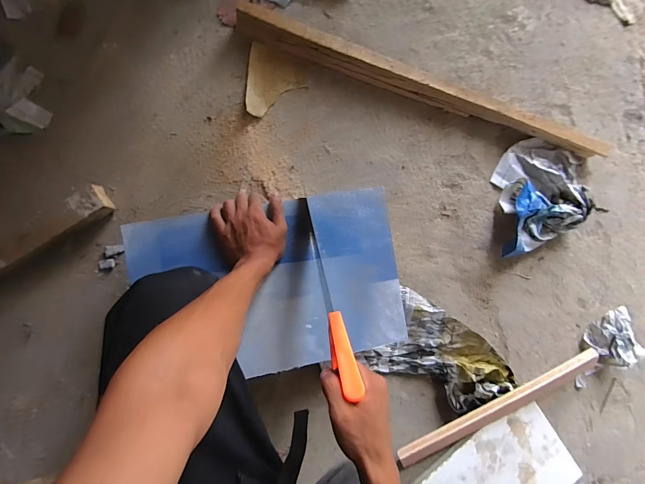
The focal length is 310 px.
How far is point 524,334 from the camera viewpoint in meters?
0.683

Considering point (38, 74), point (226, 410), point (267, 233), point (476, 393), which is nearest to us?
point (226, 410)

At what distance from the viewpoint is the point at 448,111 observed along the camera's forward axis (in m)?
0.629

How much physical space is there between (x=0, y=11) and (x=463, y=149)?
86.5cm

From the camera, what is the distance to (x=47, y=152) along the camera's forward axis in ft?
1.752

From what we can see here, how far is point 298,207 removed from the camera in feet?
1.647

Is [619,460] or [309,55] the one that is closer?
[309,55]

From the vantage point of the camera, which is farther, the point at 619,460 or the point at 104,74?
the point at 619,460

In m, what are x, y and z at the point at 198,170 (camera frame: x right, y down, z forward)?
(-0.228, -0.134, 0.576)

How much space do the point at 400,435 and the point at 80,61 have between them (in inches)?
36.62

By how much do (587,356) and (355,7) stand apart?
0.850m

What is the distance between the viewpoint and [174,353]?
25.1 centimetres

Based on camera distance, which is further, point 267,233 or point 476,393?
point 476,393

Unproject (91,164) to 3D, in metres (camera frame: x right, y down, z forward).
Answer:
(-0.406, -0.136, 0.550)

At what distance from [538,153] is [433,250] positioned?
320mm

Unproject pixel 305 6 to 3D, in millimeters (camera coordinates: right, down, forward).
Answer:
(-31, -454, 584)

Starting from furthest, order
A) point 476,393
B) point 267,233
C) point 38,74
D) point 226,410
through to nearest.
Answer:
1. point 476,393
2. point 38,74
3. point 267,233
4. point 226,410

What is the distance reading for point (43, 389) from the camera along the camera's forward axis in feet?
1.832

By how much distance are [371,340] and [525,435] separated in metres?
0.457

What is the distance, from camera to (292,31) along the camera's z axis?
0.545 metres

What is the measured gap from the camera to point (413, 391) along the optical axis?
0.651 m

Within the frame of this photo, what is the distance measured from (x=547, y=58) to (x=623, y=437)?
908mm

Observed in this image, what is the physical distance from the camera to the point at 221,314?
311 mm
